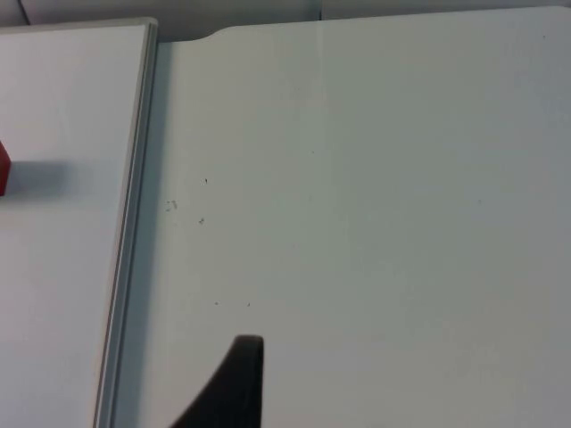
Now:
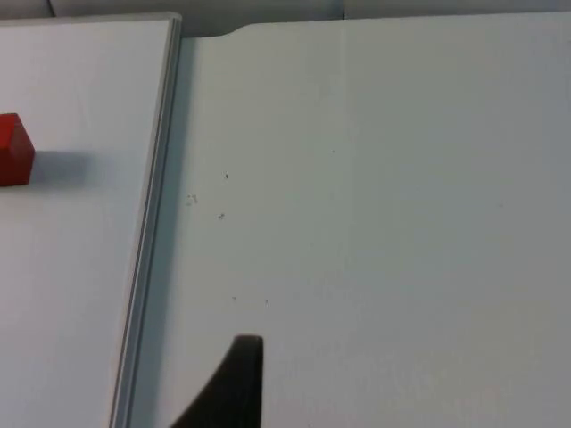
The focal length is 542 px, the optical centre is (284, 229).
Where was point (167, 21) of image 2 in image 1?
[143, 27]
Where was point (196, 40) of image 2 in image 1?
[173, 45]
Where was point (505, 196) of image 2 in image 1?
[484, 192]
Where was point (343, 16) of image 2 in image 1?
[319, 16]
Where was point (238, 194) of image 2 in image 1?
[218, 199]
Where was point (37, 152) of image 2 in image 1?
[13, 162]
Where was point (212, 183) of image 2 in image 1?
[192, 188]
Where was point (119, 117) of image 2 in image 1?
[96, 124]
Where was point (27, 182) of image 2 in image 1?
[3, 193]
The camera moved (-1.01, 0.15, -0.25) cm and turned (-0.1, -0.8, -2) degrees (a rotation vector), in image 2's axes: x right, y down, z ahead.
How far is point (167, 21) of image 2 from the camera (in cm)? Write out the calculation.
Match in image 1: (143, 27)
Lens distortion: small
Corrected for the turn = (143, 27) rotated by (0.1, 0.8, 2) degrees = (158, 22)
Shift in x = 158 - 167 = -9 px, too small to triangulate
Depth by eye ≈ 71.5 cm
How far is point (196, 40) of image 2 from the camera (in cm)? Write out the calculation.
Match in image 1: (173, 45)
Lens distortion: small
Corrected for the turn = (173, 45) rotated by (0.1, 0.8, 2) degrees = (187, 41)
Shift in x = 187 - 196 = -9 px, too small to triangulate
Depth by eye ≈ 69.9 cm
